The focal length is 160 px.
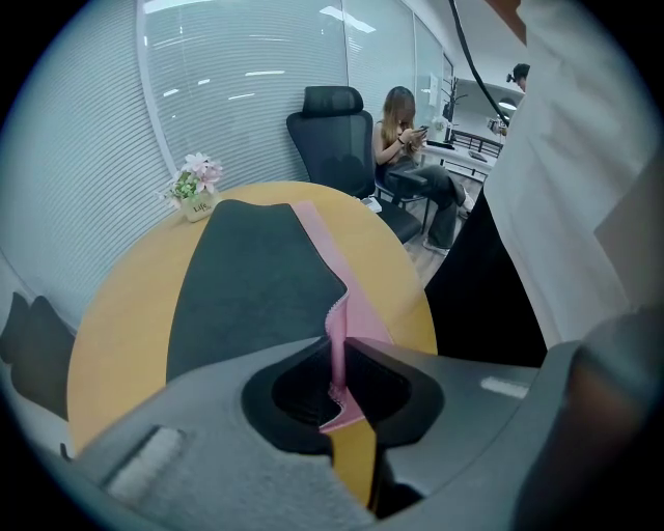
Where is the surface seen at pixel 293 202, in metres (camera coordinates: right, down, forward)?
(-0.102, -0.154, 0.376)

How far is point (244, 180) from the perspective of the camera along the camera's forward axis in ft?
2.25

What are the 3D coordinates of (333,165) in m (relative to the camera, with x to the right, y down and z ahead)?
(0.002, -0.568, 0.821)

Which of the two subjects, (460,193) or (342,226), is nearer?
(342,226)

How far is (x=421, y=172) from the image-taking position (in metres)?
0.77

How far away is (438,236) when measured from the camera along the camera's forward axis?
1100mm

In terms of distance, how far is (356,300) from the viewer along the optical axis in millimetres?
171

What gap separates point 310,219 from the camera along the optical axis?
300 millimetres

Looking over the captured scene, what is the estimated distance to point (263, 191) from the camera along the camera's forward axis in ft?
1.56

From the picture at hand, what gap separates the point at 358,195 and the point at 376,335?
99.3 cm

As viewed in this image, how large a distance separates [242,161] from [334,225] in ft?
2.34

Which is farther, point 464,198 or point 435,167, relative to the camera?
point 464,198

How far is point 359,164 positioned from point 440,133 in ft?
6.59

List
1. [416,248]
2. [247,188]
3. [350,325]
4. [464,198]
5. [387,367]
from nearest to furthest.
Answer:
[387,367] < [350,325] < [247,188] < [464,198] < [416,248]

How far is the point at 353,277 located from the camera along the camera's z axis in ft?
0.64

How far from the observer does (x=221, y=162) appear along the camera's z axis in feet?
1.84

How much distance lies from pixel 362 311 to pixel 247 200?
1.550 ft

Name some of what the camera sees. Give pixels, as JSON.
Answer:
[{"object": "desk mat", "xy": [248, 279]}]
